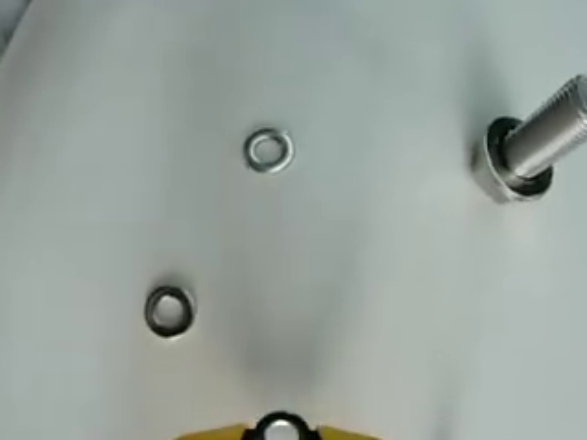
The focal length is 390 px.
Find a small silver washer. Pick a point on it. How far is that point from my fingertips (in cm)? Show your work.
Where the fingertips would meet: pixel (273, 436), depth ≈ 12.5 cm
Small silver washer: pixel (268, 148), depth ≈ 14.8 cm
Forward = object depth − fingertip depth = 14.8 − 12.5 = 2.3 cm
Right of the fingertips ≈ -0.1 cm
Down from the fingertips ≈ -10.4 cm
Straight-line distance = √(forward² + right² + down²) = √(2.3² + (-0.1)² + (-10.4)²) = 10.7 cm
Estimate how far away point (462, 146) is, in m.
0.146
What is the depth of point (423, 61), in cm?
15.4
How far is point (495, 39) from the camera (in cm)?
15.7
